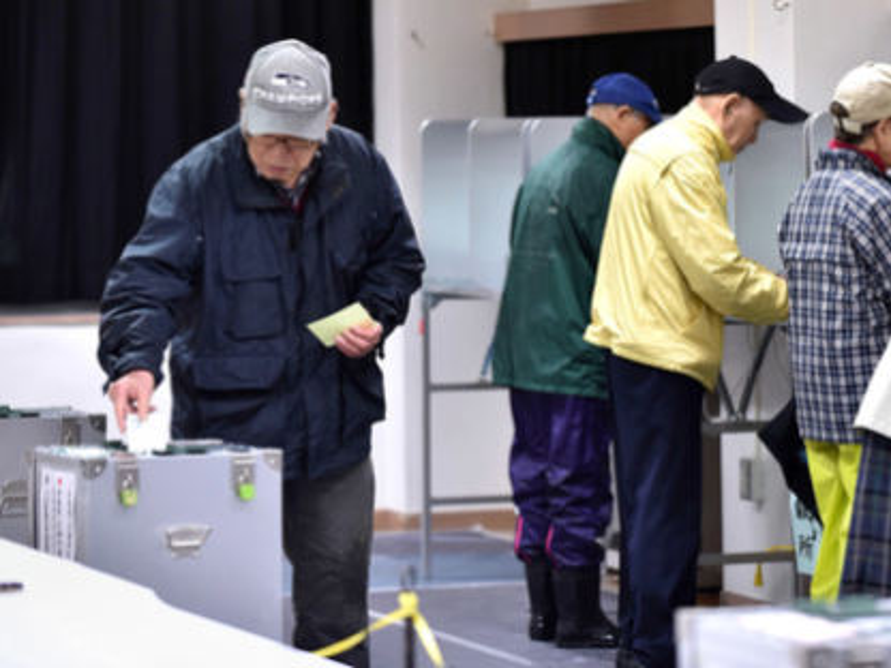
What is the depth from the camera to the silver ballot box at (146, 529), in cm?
487.5
